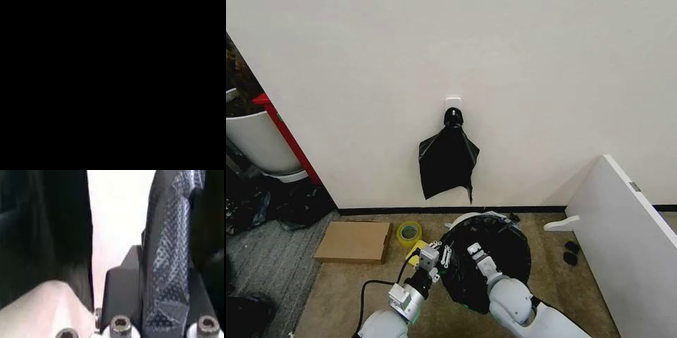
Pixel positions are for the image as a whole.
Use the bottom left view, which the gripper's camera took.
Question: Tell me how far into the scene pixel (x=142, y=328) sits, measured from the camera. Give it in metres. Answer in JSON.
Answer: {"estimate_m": 0.097}

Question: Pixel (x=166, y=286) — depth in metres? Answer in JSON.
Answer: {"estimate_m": 0.099}

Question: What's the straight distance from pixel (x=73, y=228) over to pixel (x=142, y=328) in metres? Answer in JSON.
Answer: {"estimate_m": 0.311}

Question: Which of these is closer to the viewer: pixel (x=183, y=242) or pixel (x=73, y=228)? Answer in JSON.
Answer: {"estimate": "pixel (x=183, y=242)"}

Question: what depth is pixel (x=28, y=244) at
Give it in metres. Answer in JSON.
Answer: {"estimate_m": 0.434}

